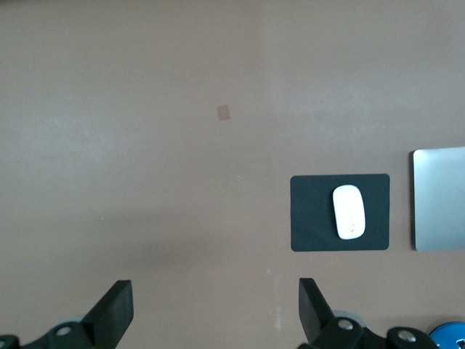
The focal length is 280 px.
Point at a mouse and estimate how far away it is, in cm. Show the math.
Position in the image: (349, 211)
Edges: (345, 184), (353, 238)
Apparent span = sqrt((353 - 345)**2 + (238 - 184)**2) = 55 px
Real span ~ 11.1 cm
Distance from the camera = focal length * real span / apparent span = 280 * 11.1 / 55 = 56.5 cm
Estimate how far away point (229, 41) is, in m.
0.57
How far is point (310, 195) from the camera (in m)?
0.59
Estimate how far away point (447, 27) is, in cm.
55.1
